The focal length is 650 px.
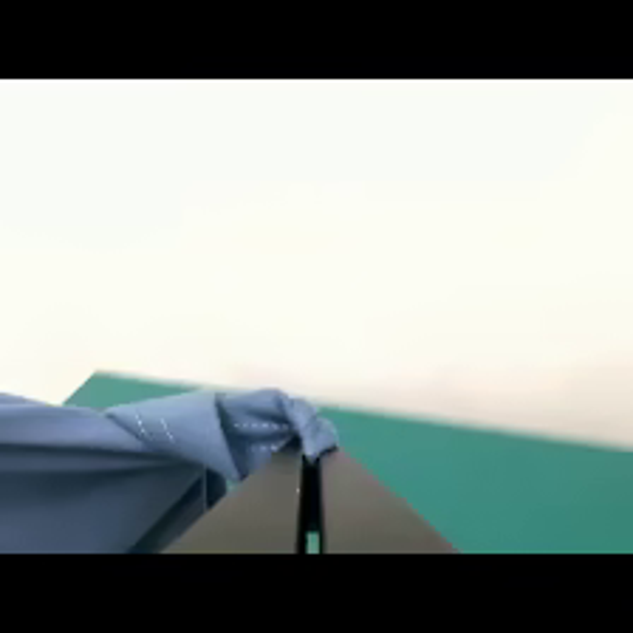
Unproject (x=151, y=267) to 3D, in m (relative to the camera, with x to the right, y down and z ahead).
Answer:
(-0.153, -0.105, 0.801)

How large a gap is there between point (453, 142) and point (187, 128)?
10.90 inches

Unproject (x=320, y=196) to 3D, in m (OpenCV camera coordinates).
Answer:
(0.049, -0.166, 0.691)

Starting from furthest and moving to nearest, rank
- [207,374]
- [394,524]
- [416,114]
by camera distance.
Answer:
[207,374], [416,114], [394,524]

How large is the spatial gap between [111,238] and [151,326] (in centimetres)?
12.4

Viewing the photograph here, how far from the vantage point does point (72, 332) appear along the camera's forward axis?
892 mm

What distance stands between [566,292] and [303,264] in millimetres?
279

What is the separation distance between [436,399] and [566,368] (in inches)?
5.82

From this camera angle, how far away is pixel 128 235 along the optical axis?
0.787m

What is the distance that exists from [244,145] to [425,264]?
0.757 feet

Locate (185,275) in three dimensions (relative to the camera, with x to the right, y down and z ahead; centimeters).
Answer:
(-11.0, -9.3, 79.2)

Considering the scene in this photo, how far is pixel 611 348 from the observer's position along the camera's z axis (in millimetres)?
688

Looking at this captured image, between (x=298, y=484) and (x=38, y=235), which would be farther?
(x=38, y=235)

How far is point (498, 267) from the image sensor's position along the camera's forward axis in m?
0.676

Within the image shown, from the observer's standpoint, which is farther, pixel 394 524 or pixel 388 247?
pixel 388 247

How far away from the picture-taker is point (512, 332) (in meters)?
0.709

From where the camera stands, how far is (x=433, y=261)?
0.693 m

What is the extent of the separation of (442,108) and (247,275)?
0.925ft

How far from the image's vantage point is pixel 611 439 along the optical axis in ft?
2.431

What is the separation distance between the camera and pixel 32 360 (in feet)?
3.086

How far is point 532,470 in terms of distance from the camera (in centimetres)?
70.4

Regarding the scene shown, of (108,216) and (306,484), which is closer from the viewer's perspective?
(306,484)

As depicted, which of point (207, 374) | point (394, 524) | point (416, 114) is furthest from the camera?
point (207, 374)
